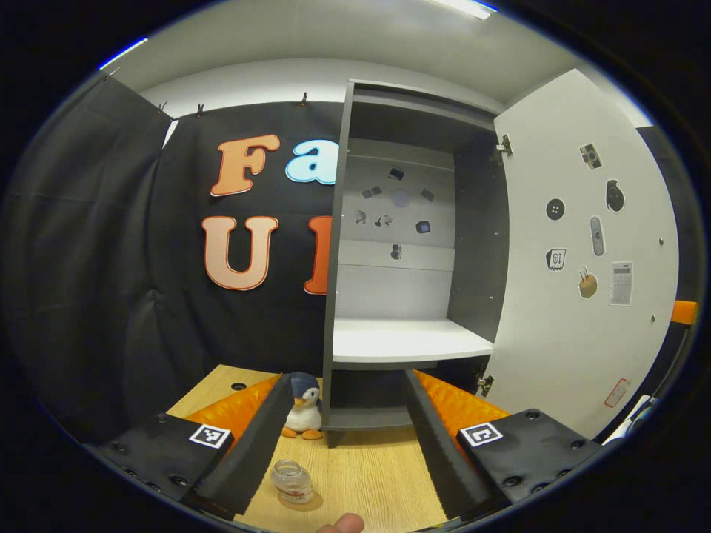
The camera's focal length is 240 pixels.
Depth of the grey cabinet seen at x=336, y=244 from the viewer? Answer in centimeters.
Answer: 35.1
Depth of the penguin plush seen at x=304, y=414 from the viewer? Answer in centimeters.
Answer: 45.1
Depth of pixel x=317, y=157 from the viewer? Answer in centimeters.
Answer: 81.0
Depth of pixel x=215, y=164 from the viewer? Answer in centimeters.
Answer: 75.8
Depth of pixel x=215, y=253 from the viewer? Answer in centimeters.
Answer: 76.1
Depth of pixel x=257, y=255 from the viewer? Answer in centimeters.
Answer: 76.8
